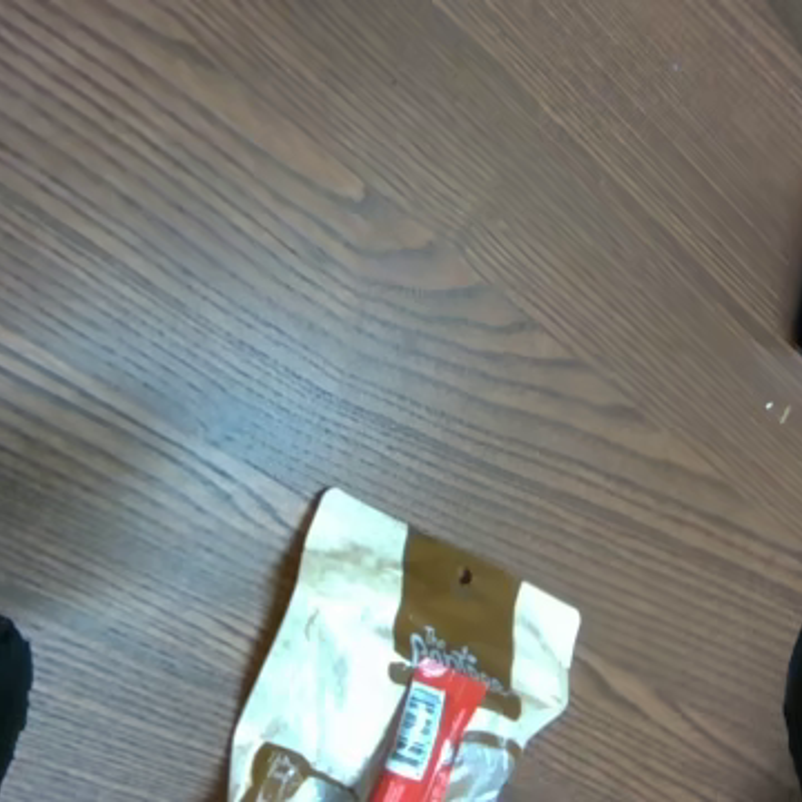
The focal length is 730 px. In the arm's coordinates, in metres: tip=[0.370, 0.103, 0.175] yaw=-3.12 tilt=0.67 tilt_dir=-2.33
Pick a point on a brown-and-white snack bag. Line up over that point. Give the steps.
Brown-and-white snack bag: pixel (404, 600)
Going straight down, the gripper lands at: (146, 495)
Gap right in the image ≈ 0.097 m
Gap up in the image ≈ -0.046 m
Image right, in the arm's axes = (cos(yaw), sin(yaw)) = (cos(-3.12), sin(-3.12)) = (-1.000, -0.022)
Image up, in the arm's axes = (-sin(yaw), cos(yaw)) = (0.022, -1.000)
Move = gap right × image right + gap up × image up = 0.097 × (-1.000, -0.022) + (-0.046) × (0.022, -1.000) = (-0.098, 0.044) m
New position = tip + move = (0.370, 0.103) + (-0.098, 0.044) = (0.272, 0.147) m
Length of the move = √((-0.098)² + 0.044²) = 0.107 m
Lined up before moving (within 0.02 m)? 0.107 ≥ 0.02, so no
